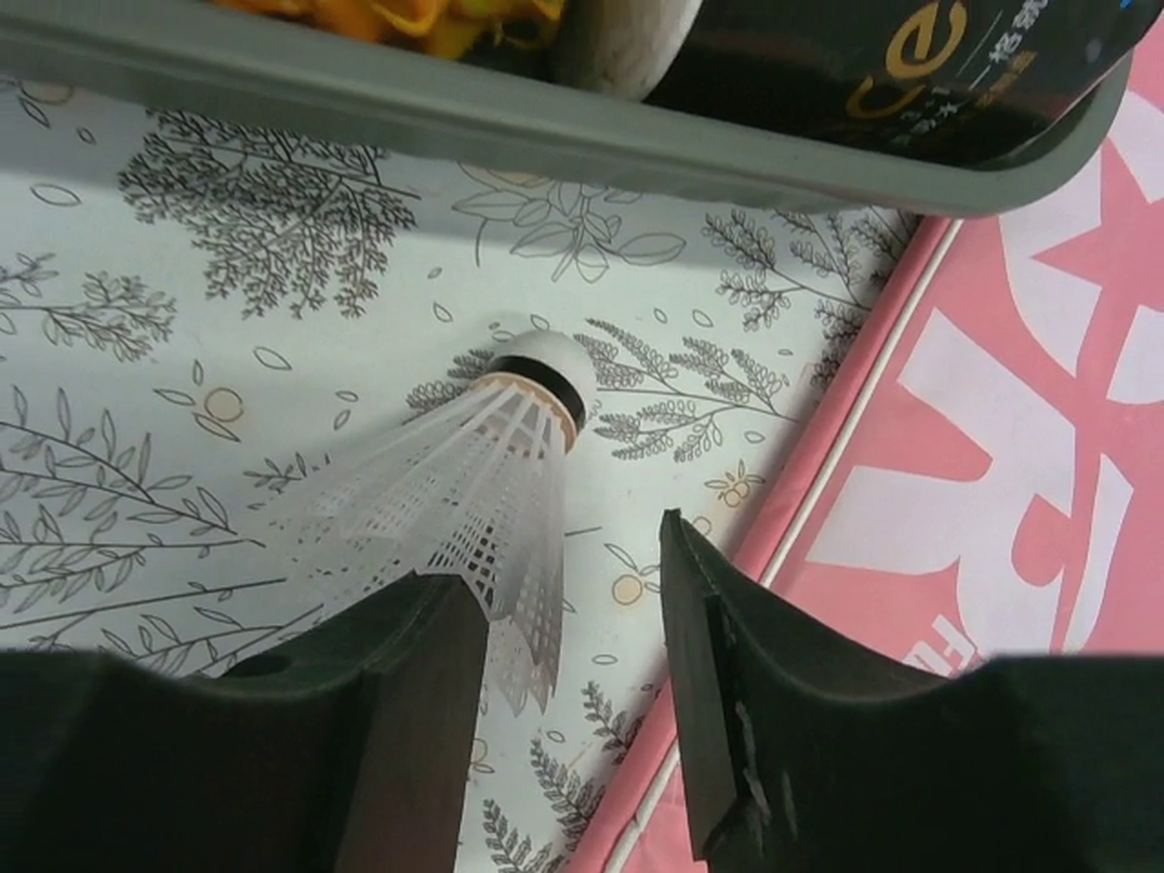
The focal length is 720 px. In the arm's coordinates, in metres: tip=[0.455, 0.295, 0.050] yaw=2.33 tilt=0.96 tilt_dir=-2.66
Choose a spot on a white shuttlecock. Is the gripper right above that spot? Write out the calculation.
White shuttlecock: at (459, 491)
Spot straight below the gripper: (542, 527)
Gap right in the picture ≈ -0.021 m
Gap up in the picture ≈ 0.009 m
Picture right, in the arm's axes = (cos(yaw), sin(yaw)) = (cos(2.33), sin(2.33)) = (-0.688, 0.725)
Picture up, in the arm's axes = (-sin(yaw), cos(yaw)) = (-0.725, -0.688)
Move = gap right × picture right + gap up × picture up = -0.021 × (-0.688, 0.725) + 0.009 × (-0.725, -0.688) = (0.008, -0.021) m
Goal = tip + move = (0.455, 0.295) + (0.008, -0.021) = (0.463, 0.274) m
Length of the move = √(0.008² + (-0.021)²) = 0.022 m
Lined up (within 0.02 m)? 0.022 ≥ 0.02, so no
